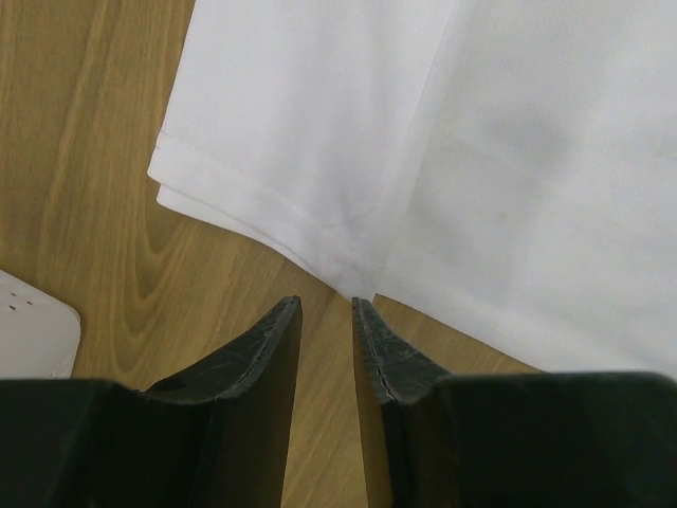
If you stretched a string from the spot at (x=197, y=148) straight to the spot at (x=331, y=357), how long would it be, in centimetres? 11.5 cm.
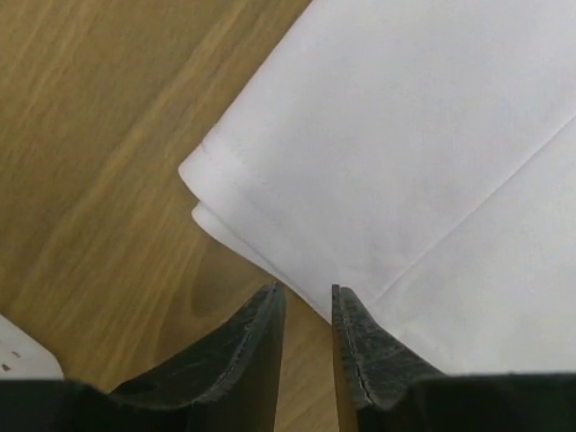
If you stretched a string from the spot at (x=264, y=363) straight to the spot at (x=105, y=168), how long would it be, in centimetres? 11.3 cm.
